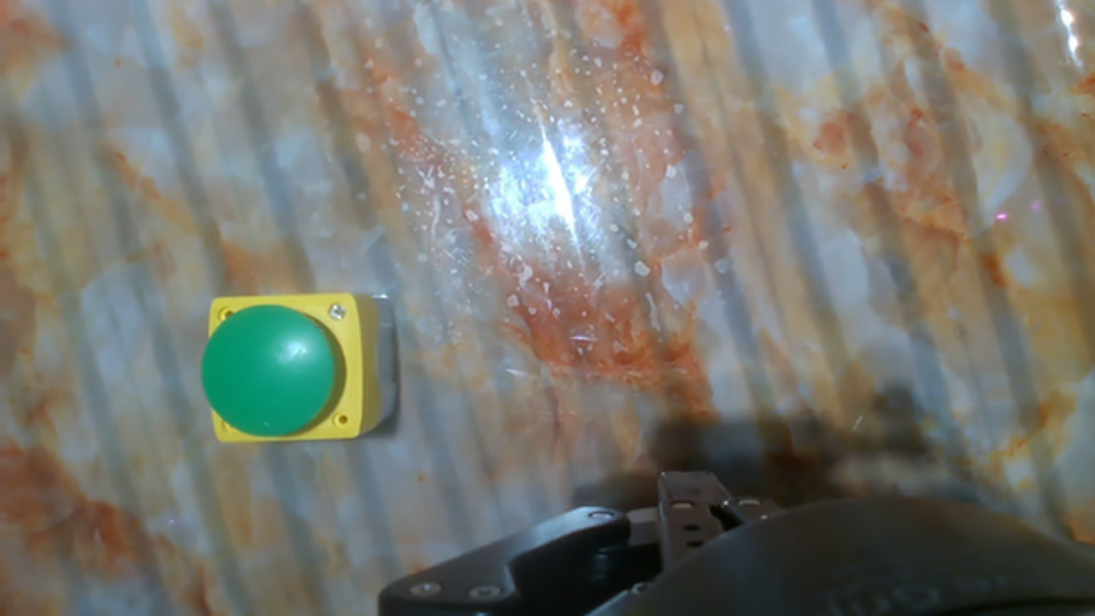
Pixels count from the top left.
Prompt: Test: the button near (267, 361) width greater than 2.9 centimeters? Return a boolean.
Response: True

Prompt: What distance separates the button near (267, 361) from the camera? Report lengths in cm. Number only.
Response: 35.0

